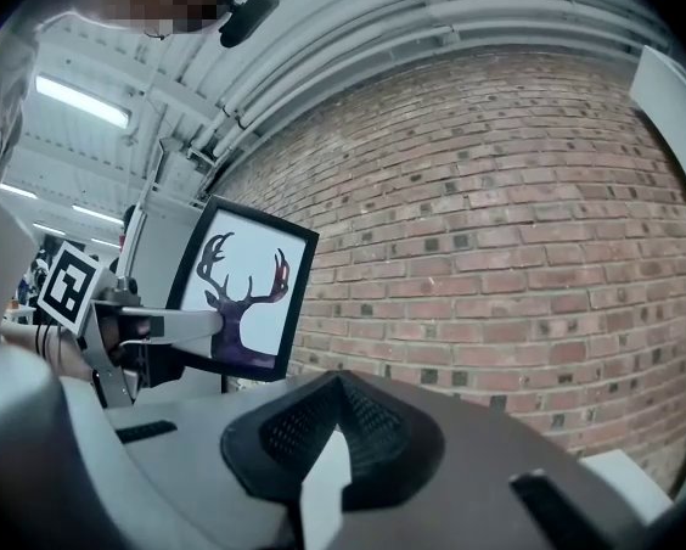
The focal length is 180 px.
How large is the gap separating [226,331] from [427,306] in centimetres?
44.5

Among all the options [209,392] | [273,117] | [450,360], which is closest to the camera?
[450,360]

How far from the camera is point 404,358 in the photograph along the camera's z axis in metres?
0.45

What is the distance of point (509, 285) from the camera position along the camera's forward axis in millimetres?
354

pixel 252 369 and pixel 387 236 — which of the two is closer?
pixel 252 369

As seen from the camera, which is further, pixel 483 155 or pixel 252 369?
pixel 483 155

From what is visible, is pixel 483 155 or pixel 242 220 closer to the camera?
pixel 242 220

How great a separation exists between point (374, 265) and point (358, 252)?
7.7cm

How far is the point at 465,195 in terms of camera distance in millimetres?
448

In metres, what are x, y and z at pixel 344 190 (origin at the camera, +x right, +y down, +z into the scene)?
(0.008, -0.335, 0.692)

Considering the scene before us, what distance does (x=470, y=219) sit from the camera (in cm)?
43.2

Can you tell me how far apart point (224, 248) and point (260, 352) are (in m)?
0.12

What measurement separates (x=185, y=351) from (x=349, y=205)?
64.4 centimetres

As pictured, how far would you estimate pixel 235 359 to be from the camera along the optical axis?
0.17 meters

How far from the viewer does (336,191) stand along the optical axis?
0.71 meters

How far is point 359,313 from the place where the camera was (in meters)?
0.55

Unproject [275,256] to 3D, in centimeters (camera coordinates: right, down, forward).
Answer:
(-7.9, -2.3, 20.8)

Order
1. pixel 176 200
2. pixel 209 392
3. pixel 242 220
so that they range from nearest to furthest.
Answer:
pixel 242 220
pixel 209 392
pixel 176 200

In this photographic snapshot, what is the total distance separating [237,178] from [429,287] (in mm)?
1805

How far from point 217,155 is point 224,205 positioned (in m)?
1.84

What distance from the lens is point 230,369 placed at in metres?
0.16

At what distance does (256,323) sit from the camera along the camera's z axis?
0.602ft

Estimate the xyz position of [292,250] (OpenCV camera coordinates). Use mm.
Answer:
(-61, -31, 218)
